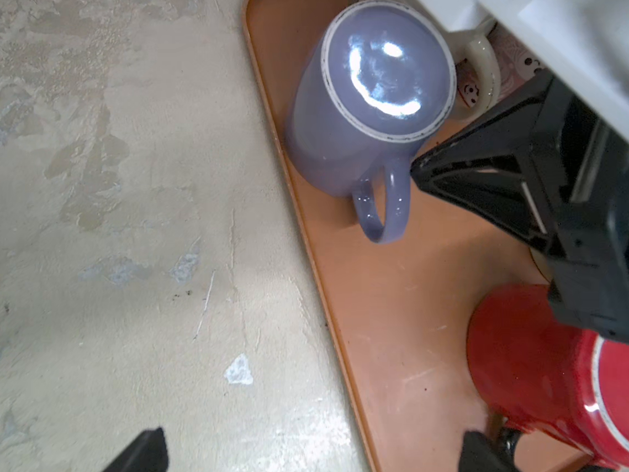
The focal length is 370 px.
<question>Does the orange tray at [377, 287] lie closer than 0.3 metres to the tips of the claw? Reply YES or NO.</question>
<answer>YES</answer>
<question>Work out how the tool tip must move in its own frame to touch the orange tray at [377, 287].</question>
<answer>0.047 metres to the right, then 0.074 metres down, then 0.143 metres forward</answer>
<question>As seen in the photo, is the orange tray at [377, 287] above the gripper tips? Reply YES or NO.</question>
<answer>YES</answer>
